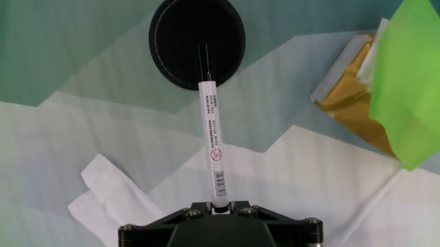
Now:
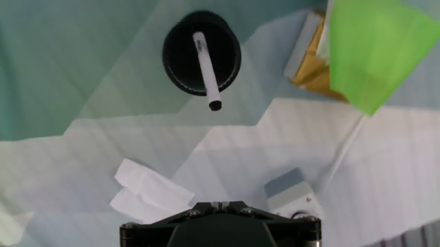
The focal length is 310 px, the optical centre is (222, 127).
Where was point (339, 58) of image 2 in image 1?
[387, 83]
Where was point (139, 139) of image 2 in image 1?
[122, 135]
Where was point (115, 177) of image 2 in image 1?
[81, 174]
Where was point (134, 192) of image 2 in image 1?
[99, 198]
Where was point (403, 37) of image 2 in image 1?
out of view
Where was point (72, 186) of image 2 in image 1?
[31, 173]
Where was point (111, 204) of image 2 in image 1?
[69, 207]
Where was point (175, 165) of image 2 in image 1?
[156, 177]
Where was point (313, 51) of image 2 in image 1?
[354, 72]
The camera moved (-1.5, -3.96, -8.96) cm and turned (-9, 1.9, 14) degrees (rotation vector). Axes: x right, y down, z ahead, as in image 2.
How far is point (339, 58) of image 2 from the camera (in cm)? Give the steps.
Same point in image 1: (387, 83)
Lens distortion: small
Corrected for the turn = (387, 83) rotated by (9, -1.9, -14) degrees = (359, -6)
Disparity in y = -6 − 58 = -64 px
Pixels from centre = -6 − 127 = -133 px
Depth = (focal length × move down − pixels from centre × move ahead) ÷ disparity = (310 × (-3.96) − (-133) × (-8.96)) ÷ (-64) = (-1227.6 − 1191.68) ÷ (-64) = -2419.28 ÷ (-64) = 37.8 cm
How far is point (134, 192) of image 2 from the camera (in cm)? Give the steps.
Same point in image 1: (99, 198)
Lens distortion: small
Corrected for the turn = (99, 198) rotated by (9, -1.9, -14) degrees = (106, 177)
Disparity in x = 106 − 134 = -28 px
Pixels from centre = 106 − 222 = -116 px
Depth = (focal length × move right − pixels from centre × move ahead) ÷ disparity = (310 × (-1.5) − (-116) × (-8.96)) ÷ (-28) = (-465 − 1039.36) ÷ (-28) = -1504.36 ÷ (-28) = 53.7 cm
